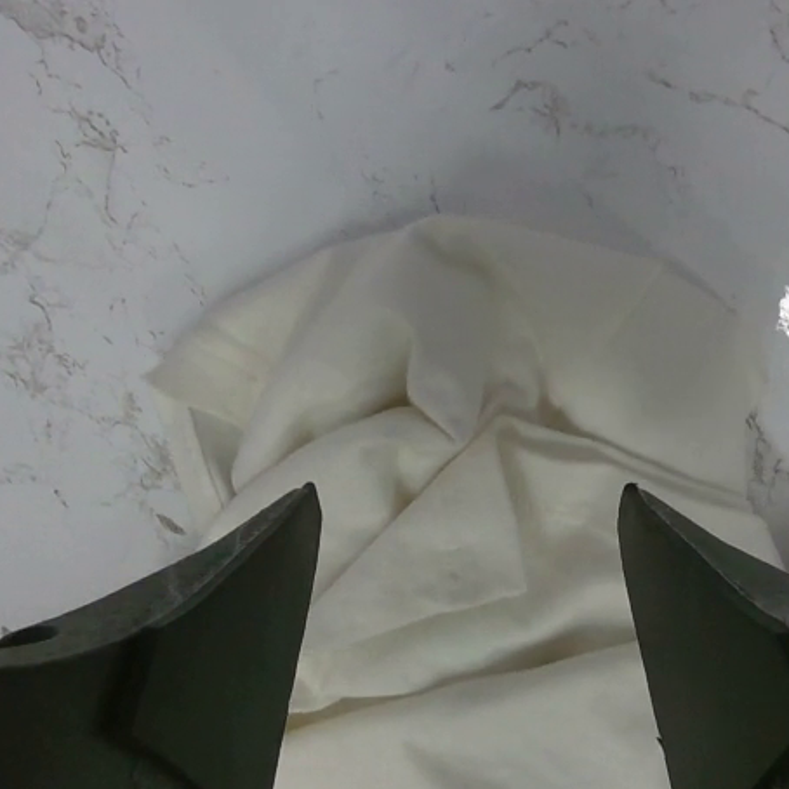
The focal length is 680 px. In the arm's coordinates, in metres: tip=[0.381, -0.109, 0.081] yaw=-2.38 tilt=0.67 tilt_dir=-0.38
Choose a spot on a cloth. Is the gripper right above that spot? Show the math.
Cloth: at (470, 379)
Going straight down, the gripper lands at: (508, 458)
Error right in the image ~ -0.012 m
Error up in the image ~ 0.019 m
Image right, in the arm's axes = (cos(yaw), sin(yaw)) = (cos(-2.38), sin(-2.38)) = (-0.724, -0.690)
Image up, in the arm's axes = (-sin(yaw), cos(yaw)) = (0.690, -0.724)
Move = error right * image right + error up * image up = -0.012 * (-0.724, -0.690) + 0.019 * (0.690, -0.724) = (0.022, -0.005) m
New position = tip + move = (0.381, -0.109) + (0.022, -0.005) = (0.403, -0.114) m
Length of the move = sqrt(0.022**2 + (-0.005)**2) = 0.023 m
Lined up (within 0.02 m)? 0.023 >= 0.02, so no
